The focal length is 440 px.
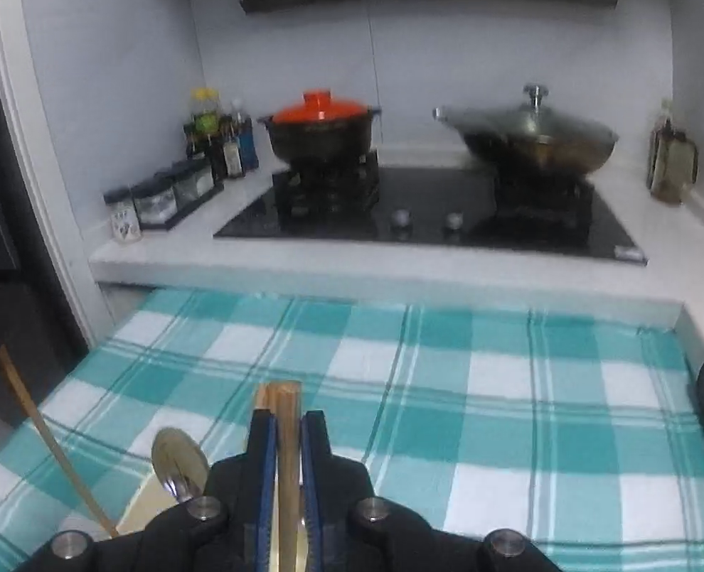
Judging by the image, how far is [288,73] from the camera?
1046mm

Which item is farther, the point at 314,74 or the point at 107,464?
the point at 314,74

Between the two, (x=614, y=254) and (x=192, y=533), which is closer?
(x=192, y=533)

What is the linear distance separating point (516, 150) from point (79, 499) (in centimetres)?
77.4

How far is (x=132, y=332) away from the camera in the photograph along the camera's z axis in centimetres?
62.0

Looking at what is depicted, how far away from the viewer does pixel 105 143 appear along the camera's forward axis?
75.6 cm

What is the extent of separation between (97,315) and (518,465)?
0.796 m

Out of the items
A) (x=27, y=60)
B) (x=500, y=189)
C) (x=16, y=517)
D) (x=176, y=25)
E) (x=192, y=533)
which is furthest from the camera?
(x=176, y=25)

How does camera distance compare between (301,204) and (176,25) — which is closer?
(301,204)

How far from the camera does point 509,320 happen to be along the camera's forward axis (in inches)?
22.85

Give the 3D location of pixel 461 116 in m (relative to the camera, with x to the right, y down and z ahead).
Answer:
(0.146, -0.217, 0.524)

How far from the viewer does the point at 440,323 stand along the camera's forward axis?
0.586m

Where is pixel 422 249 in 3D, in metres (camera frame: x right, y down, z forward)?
(0.110, -0.057, 0.668)

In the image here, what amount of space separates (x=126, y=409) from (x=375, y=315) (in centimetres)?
35.8

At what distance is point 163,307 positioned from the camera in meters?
0.675

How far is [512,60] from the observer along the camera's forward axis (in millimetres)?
903

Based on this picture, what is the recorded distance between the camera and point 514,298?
1.888 feet

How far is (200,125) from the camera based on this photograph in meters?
0.996

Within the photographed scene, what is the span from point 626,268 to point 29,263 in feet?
3.538

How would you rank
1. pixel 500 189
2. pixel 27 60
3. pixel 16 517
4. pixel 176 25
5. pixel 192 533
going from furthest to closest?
pixel 176 25, pixel 500 189, pixel 27 60, pixel 16 517, pixel 192 533

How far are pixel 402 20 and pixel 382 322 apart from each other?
2.506 ft

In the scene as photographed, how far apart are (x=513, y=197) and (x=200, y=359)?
608 millimetres

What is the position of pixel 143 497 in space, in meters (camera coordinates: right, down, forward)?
(-0.135, 0.142, 0.243)
